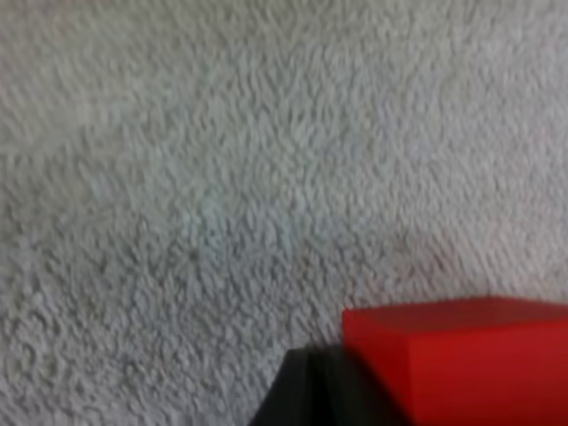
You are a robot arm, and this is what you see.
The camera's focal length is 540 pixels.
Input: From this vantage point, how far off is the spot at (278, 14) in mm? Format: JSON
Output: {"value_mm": 128}
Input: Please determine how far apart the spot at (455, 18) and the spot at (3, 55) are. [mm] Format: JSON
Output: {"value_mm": 106}
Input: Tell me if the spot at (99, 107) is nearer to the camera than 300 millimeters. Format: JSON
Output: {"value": true}
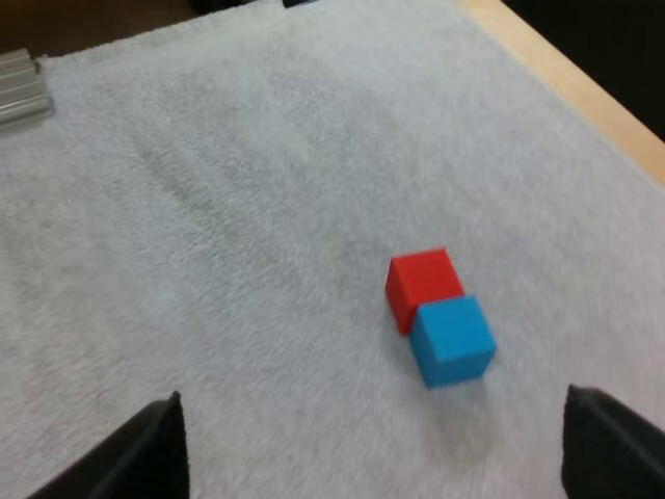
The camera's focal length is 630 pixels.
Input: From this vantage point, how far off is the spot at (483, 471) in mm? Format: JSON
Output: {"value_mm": 381}
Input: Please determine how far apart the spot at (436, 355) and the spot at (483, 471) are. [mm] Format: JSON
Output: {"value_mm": 75}
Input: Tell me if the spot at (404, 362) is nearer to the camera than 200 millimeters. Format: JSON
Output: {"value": false}
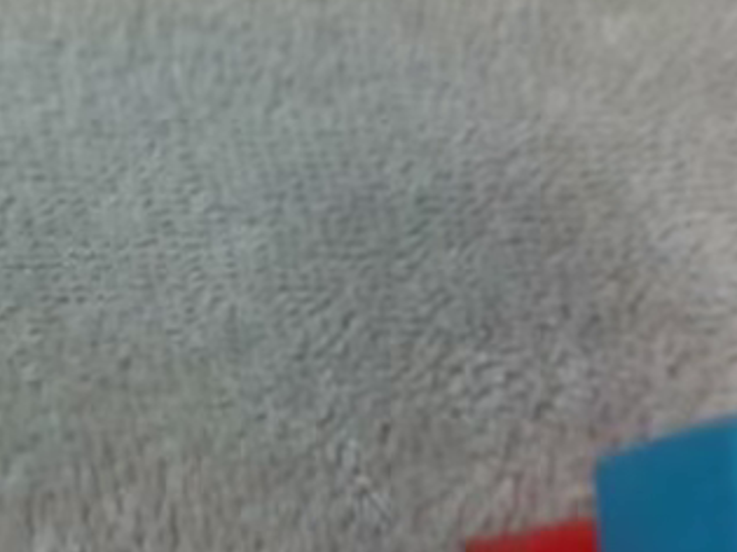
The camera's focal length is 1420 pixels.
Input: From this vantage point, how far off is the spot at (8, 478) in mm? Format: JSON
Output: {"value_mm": 183}
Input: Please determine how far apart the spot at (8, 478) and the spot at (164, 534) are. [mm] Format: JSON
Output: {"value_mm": 22}
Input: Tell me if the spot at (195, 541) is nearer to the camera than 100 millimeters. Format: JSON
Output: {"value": false}
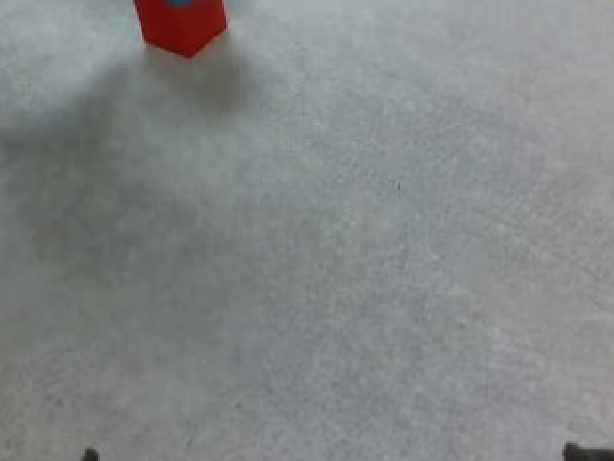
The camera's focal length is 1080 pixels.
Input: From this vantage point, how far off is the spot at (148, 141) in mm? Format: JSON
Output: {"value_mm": 619}
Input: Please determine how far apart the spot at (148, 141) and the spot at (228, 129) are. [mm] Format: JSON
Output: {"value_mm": 47}
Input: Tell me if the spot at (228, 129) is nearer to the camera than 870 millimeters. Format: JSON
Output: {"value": true}
